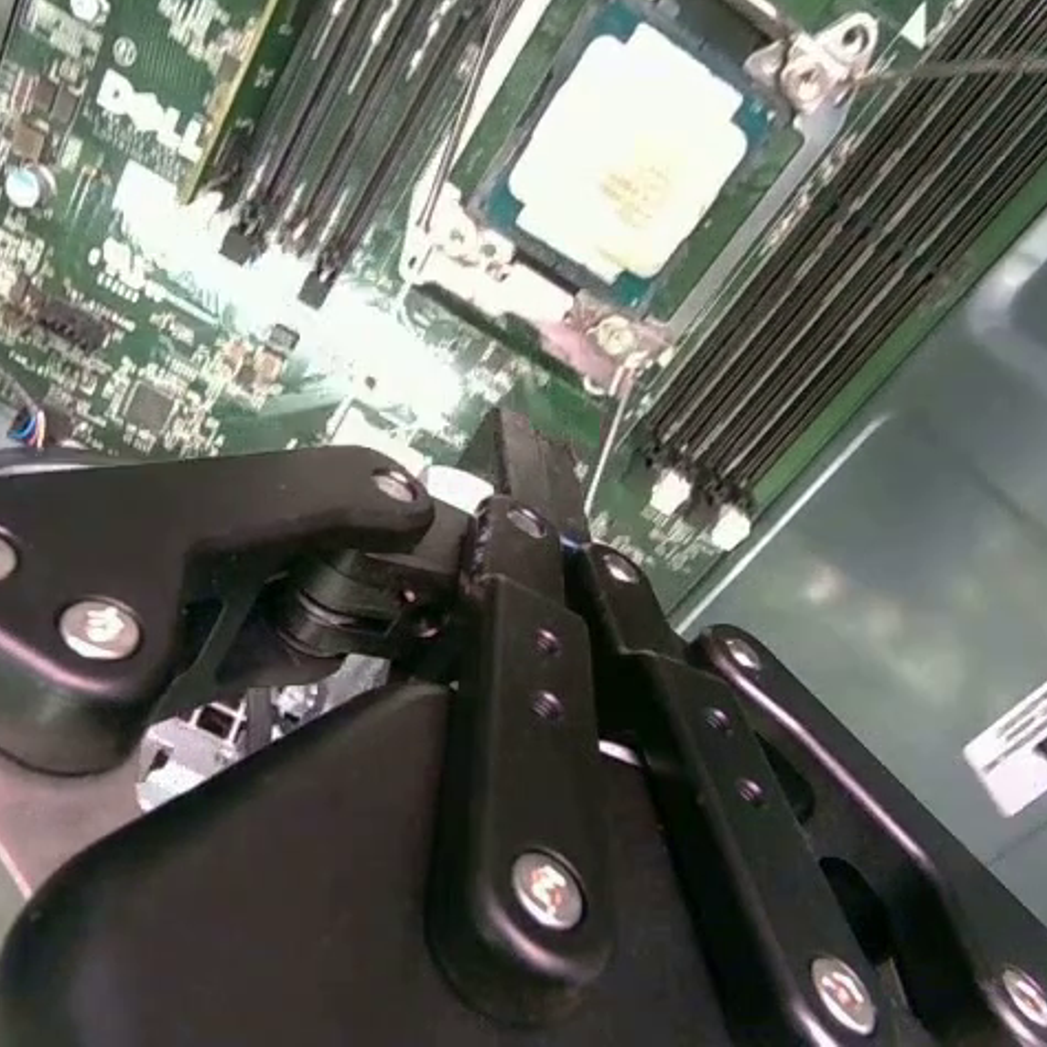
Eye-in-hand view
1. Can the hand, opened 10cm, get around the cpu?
yes
